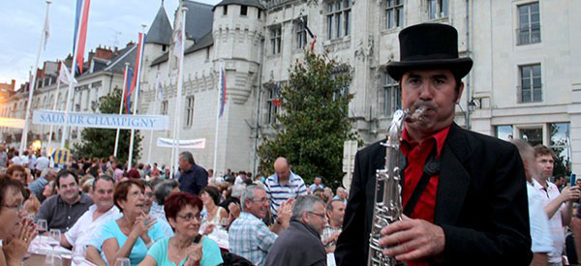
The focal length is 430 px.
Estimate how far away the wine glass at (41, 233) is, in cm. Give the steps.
Edge pixels: (39, 219), (40, 246)
Real size ≈ 32.7 cm
Apparent size = √((40 - 39)² + (246 - 219)²) = 27 px
Distance = focal length · real size / apparent size = 430 · 32.7 / 27 = 520.8 cm
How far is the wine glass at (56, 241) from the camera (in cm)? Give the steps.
Edge pixels: (51, 229), (53, 252)
Real size ≈ 27.4 cm
Apparent size = √((53 - 51)² + (252 - 229)²) = 23 px
Distance = focal length · real size / apparent size = 430 · 27.4 / 23 = 512.3 cm
